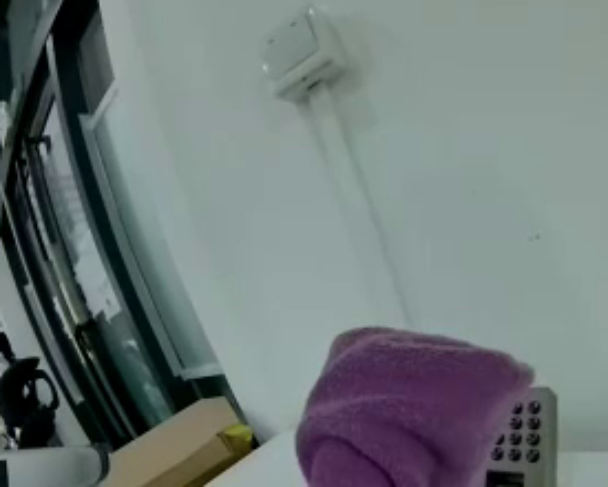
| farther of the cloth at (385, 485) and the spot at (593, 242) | spot at (593, 242) |
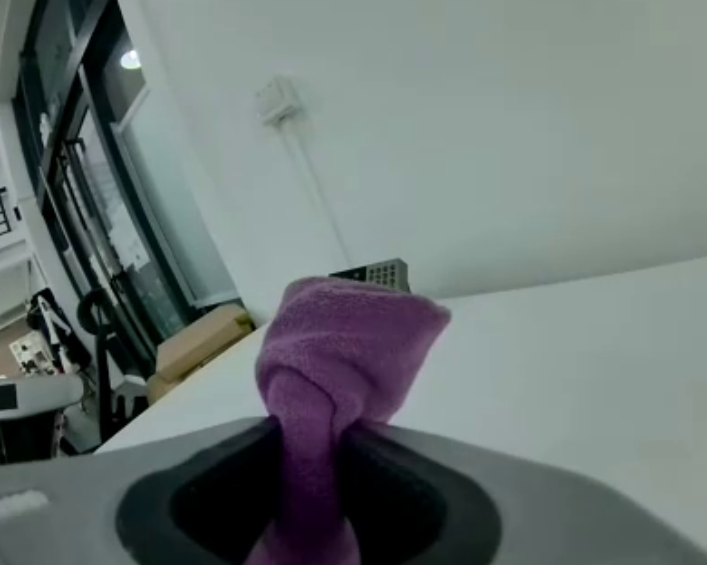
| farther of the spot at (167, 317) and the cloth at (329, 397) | spot at (167, 317) |
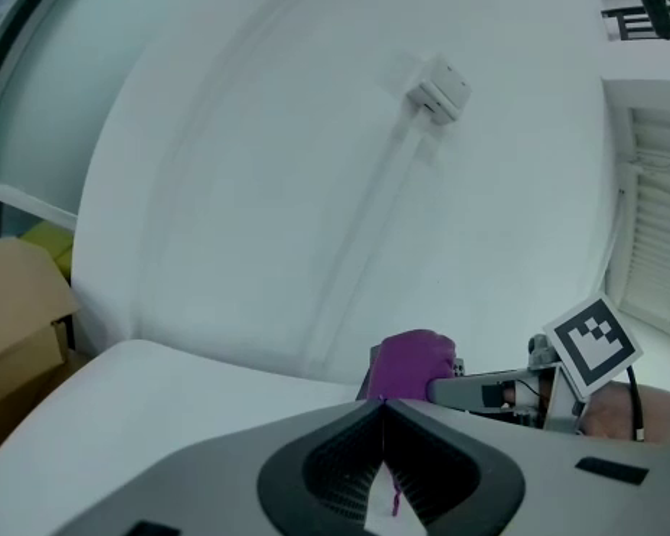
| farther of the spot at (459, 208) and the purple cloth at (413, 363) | spot at (459, 208) |
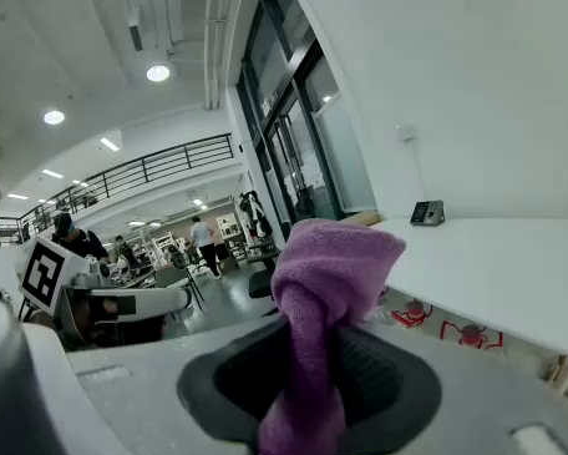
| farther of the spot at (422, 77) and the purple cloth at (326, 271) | spot at (422, 77) |
